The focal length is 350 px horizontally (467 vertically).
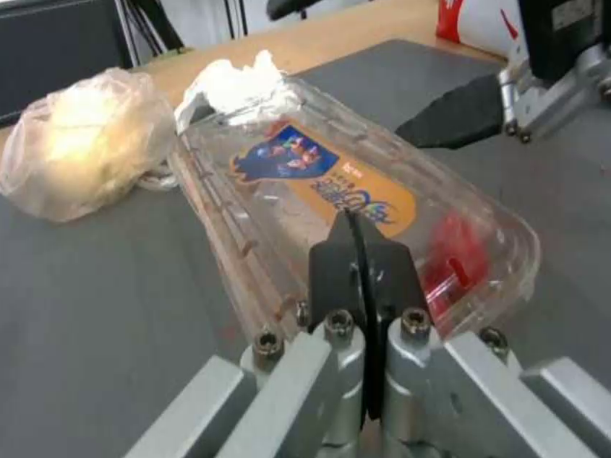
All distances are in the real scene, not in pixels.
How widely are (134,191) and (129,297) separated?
0.101 m

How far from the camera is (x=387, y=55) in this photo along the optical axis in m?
0.444

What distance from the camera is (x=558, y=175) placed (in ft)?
0.721

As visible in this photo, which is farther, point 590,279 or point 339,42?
point 339,42

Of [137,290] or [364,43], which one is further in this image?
[364,43]

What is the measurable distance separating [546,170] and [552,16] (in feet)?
0.430

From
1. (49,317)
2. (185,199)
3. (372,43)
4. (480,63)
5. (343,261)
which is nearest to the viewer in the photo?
(343,261)

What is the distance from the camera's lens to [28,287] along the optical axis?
21.3 centimetres

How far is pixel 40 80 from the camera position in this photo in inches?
17.75

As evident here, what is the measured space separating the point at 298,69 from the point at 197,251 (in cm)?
29.1

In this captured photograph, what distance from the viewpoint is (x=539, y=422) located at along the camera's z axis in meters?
0.063

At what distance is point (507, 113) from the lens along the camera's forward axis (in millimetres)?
163

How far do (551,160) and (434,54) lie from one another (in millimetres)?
230

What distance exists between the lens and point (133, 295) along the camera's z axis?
19.6 cm

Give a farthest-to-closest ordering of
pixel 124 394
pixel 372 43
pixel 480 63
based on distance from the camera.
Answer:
pixel 372 43 > pixel 480 63 > pixel 124 394

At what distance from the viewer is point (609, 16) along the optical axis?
0.117 meters

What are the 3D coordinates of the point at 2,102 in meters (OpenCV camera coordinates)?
(-0.367, -0.115, 0.441)

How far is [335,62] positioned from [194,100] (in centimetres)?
20.1

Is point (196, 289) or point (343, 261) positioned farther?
point (196, 289)

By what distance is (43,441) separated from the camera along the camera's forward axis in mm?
144

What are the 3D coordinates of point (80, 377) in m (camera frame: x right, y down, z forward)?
(-0.103, 0.051, 0.163)

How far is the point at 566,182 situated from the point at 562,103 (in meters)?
0.093

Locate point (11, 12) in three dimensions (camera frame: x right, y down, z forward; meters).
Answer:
(-0.340, -0.188, 0.422)
